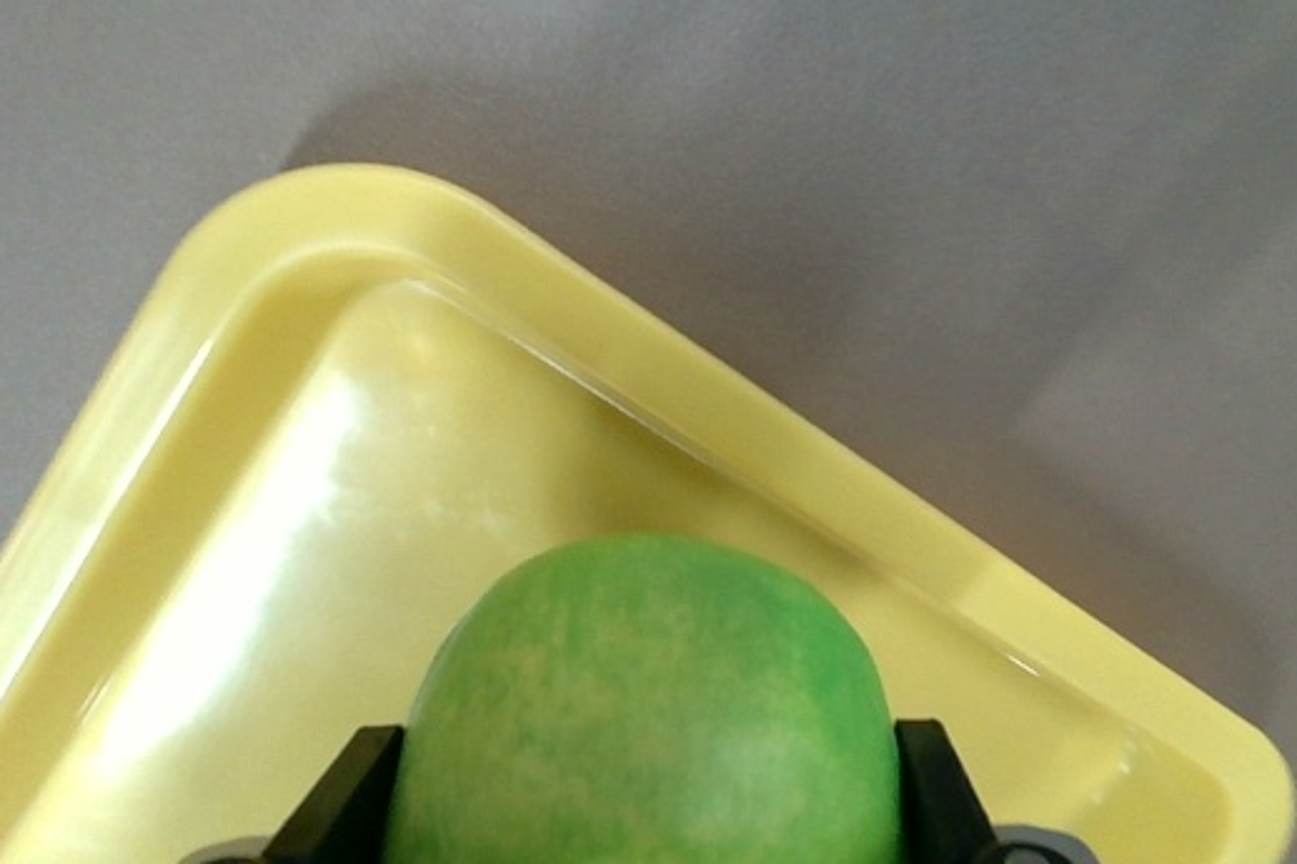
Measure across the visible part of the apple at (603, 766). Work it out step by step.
Physical size ~ 6.9 cm
Edge pixels: (399, 766), (897, 766)
Apparent size = 897 - 399 = 498 px
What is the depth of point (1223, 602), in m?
0.23
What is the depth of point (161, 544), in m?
0.18
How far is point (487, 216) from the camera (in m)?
0.15
